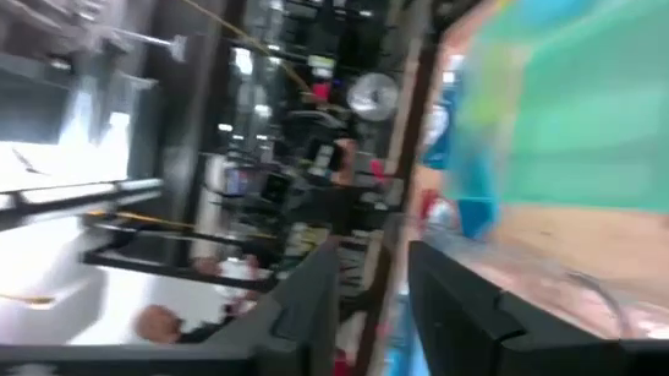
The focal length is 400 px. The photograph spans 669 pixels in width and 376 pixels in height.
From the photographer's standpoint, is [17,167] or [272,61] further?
[272,61]

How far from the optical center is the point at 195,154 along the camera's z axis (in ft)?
13.421

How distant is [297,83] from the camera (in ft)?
13.401

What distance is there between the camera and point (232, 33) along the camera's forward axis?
402.6 cm

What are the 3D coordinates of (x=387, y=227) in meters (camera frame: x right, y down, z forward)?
(0.100, 0.074, 0.752)

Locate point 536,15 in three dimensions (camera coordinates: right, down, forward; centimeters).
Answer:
(19.9, -17.0, 39.0)

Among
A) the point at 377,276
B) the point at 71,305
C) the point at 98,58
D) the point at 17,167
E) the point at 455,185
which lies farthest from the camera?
the point at 98,58

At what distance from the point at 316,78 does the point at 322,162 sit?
3.631m

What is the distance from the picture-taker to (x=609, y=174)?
293mm

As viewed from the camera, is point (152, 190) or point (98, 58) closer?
point (98, 58)

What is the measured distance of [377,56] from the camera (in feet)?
13.351

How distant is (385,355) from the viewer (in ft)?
1.872

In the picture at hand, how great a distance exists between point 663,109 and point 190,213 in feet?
13.854

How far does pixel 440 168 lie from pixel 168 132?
3.975 metres

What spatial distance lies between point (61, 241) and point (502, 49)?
3.515 m

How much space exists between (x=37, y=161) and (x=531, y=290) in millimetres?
3327

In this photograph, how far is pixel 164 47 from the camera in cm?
399.5

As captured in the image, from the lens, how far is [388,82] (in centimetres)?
369.1

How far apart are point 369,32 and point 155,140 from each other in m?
2.405

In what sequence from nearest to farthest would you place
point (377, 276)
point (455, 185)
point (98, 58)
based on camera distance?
1. point (455, 185)
2. point (377, 276)
3. point (98, 58)

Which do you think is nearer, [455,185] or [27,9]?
[455,185]

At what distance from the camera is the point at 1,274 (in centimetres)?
261.0

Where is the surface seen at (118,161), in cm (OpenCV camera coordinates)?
(-204.1, -25.3, 379.4)
